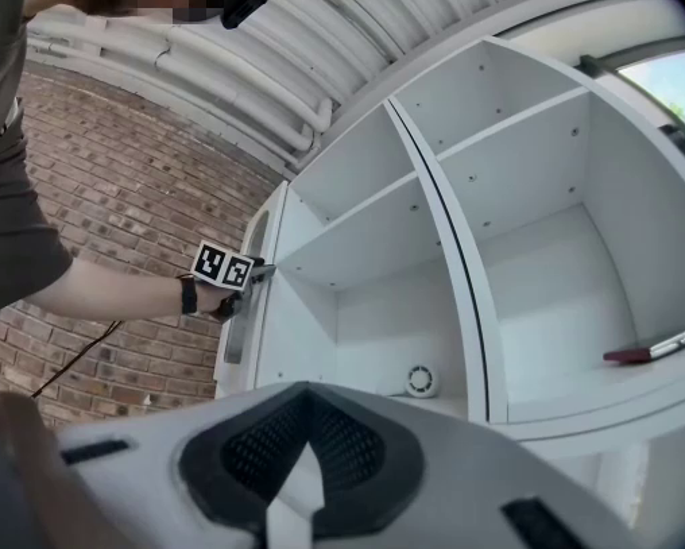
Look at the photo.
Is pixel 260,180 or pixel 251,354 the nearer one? pixel 251,354
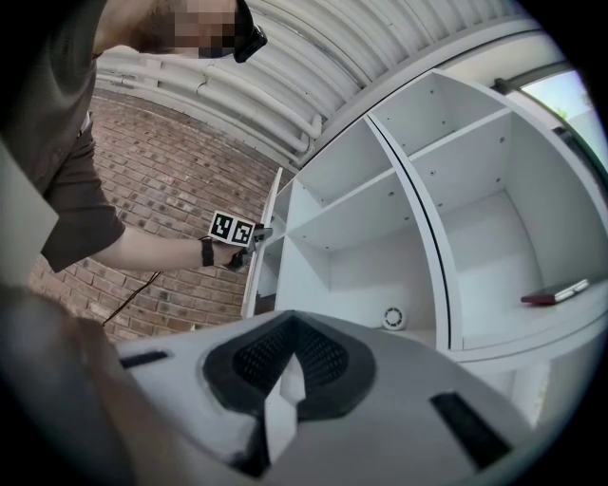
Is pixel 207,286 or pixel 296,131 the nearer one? pixel 207,286
